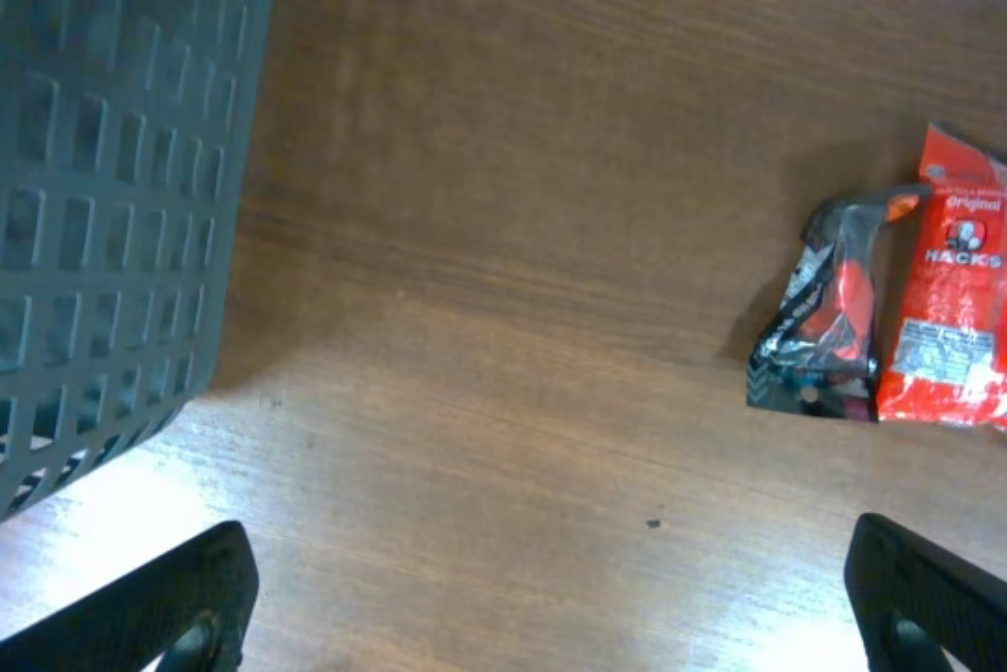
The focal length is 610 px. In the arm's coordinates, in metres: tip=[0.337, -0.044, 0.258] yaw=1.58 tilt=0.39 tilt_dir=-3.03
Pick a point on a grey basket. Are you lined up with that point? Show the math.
Grey basket: pixel (109, 84)
Spot straight below the gripper: (573, 365)
Gap right in the image ~ -0.174 m
Gap up in the image ~ 0.118 m
Image right, in the arm's axes = (cos(yaw), sin(yaw)) = (cos(1.58), sin(1.58)) = (-0.009, 1.000)
Image up, in the arm's axes = (-sin(yaw), cos(yaw)) = (-1.000, -0.009)
Move = gap right * image right + gap up * image up = -0.174 * (-0.009, 1.000) + 0.118 * (-1.000, -0.009) = (-0.116, -0.175) m
Target = tip + move = (0.337, -0.044) + (-0.116, -0.175) = (0.221, -0.219) m
Distance to move = sqrt((-0.116)**2 + (-0.175)**2) = 0.210 m
Lined up (within 0.02 m)? 0.210 >= 0.02, so no
